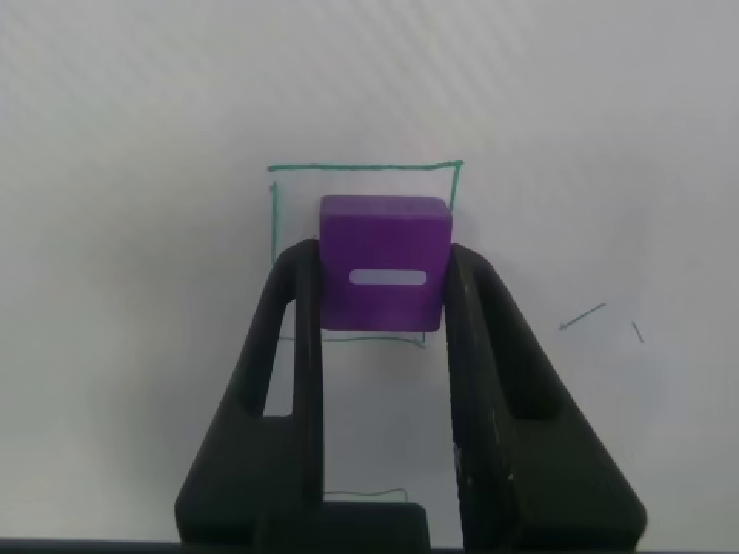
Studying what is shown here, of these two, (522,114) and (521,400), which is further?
(522,114)

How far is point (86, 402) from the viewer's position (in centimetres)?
14.2

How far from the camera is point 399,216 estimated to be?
11.4 cm

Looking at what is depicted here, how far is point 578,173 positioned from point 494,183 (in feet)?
0.069

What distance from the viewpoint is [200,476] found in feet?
0.231

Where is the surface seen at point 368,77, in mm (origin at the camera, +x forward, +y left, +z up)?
(112, 0, 44)

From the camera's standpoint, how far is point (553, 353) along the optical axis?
0.494ft

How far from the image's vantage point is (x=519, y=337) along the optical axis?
9.8 centimetres

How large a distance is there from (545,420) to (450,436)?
84 millimetres

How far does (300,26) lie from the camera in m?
0.106

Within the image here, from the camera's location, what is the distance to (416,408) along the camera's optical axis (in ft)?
0.508

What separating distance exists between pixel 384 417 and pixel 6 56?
13.3cm

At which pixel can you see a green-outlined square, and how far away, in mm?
(367, 174), 121 mm

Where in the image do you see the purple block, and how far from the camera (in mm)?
(385, 231), 114 mm

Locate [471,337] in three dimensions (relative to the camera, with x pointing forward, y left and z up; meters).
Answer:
(0.096, -0.019, -0.012)

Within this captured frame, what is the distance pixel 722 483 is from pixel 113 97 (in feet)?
0.754

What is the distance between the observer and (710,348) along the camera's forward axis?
0.156 m

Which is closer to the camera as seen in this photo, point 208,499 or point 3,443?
point 208,499

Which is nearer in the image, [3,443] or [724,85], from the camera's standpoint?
[724,85]
